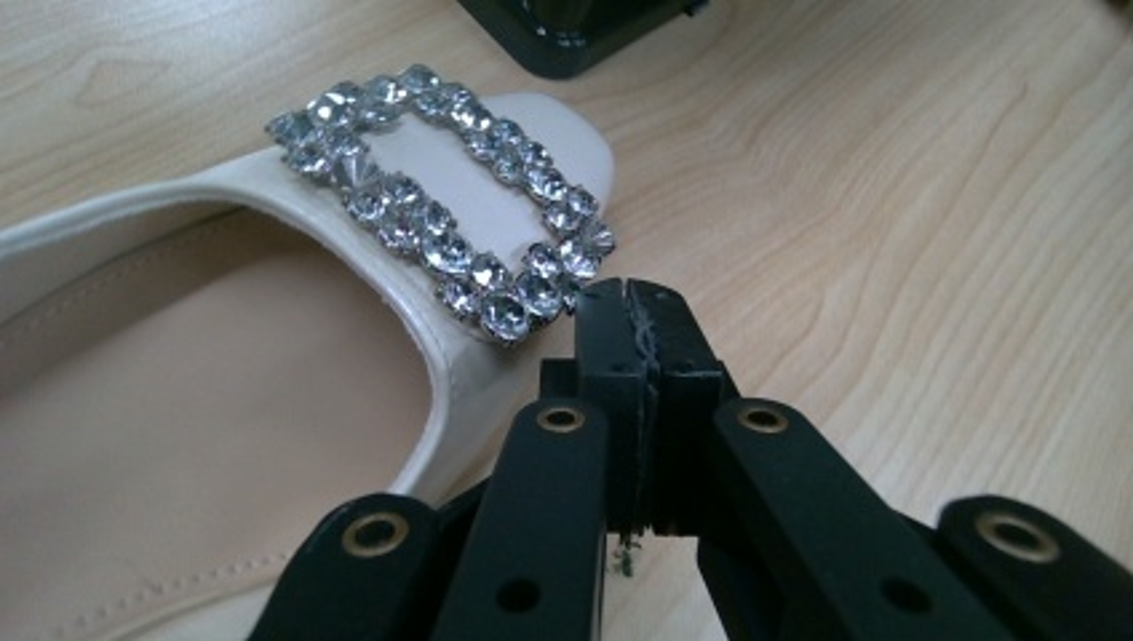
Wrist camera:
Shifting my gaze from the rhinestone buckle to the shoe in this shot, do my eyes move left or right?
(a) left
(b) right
a
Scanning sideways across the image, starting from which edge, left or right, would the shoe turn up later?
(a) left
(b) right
b
